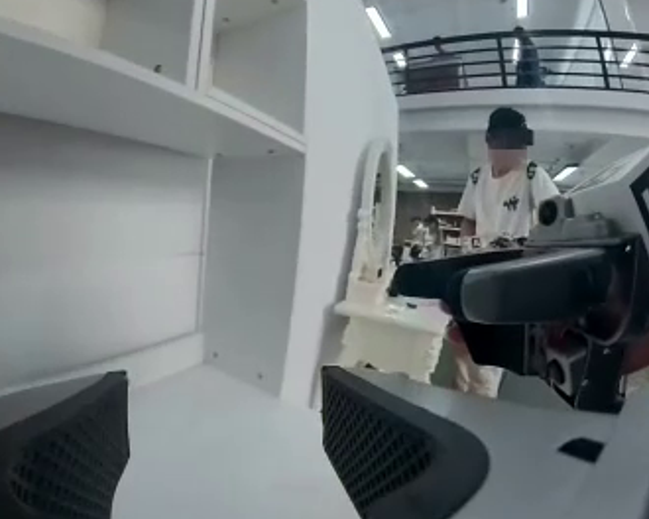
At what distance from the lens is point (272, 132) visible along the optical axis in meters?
0.430

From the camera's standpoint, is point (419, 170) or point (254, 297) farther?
point (419, 170)

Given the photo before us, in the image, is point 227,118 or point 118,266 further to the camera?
point 118,266

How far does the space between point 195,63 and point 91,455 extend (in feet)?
1.158

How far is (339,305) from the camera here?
1.391 meters

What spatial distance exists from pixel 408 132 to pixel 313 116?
3.947 metres

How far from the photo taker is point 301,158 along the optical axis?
0.545 meters

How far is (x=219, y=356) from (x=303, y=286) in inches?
10.98

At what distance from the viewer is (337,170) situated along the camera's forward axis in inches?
48.38

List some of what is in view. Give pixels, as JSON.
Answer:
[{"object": "person", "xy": [502, 179]}]

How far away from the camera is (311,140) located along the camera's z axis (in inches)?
21.89

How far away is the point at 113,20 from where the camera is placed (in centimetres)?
30.0

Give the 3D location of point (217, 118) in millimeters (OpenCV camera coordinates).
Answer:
(-130, -182, 335)

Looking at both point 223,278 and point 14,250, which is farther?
point 223,278

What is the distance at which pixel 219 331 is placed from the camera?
66.1 cm

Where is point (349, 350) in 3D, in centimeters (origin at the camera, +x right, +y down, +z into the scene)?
(11.9, 41.1, 137.0)

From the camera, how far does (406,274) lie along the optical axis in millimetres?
231

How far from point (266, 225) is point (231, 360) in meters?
0.330
